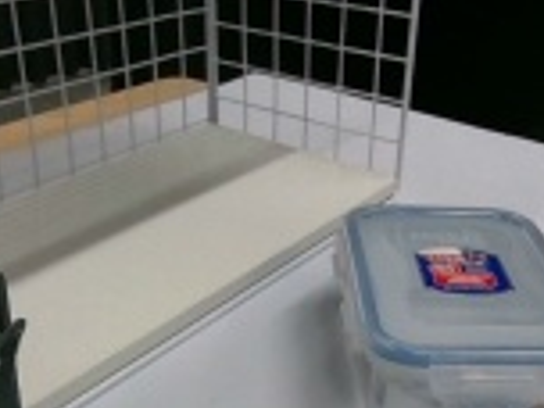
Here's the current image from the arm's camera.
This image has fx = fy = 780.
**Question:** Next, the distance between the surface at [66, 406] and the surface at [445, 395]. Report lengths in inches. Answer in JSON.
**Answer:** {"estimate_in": 5.9}

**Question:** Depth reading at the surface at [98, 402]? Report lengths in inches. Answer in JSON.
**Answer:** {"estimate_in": 12.5}

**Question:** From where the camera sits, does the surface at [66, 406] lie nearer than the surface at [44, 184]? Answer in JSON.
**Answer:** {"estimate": true}

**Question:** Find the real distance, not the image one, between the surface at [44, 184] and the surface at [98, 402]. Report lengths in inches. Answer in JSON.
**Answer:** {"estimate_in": 7.6}

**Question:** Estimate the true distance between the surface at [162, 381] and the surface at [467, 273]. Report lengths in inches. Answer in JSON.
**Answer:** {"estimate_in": 5.4}

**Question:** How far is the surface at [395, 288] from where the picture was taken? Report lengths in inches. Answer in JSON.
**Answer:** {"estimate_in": 12.0}

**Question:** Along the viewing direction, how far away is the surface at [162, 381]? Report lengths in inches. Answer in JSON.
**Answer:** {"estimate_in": 13.0}

